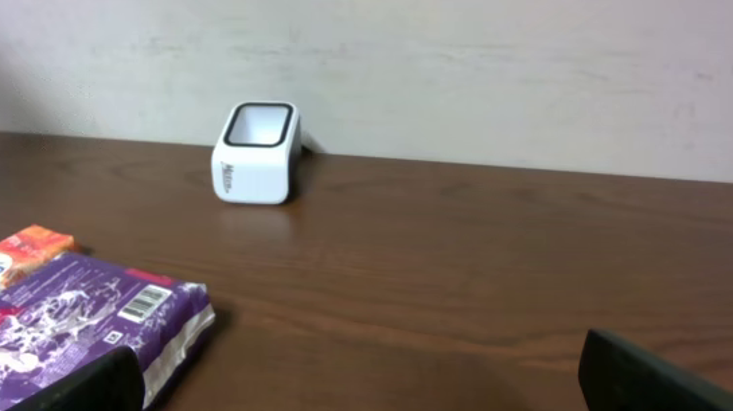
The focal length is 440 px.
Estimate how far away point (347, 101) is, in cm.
58.1
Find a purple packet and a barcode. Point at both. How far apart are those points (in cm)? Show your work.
Purple packet: at (89, 306), depth: about 26.6 cm
Barcode: at (152, 296), depth: about 28.1 cm
Offset across the image: about 3.3 cm
Depth offset = 28.1 - 26.6 = 1.5 cm
Straight-line distance = sqrt(offset across the image^2 + depth offset^2) = sqrt(3.3^2 + 1.5^2) = 3.6 cm
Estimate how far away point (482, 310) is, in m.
0.348
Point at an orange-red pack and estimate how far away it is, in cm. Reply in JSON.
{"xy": [14, 258], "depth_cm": 36.5}
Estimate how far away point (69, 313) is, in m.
0.261
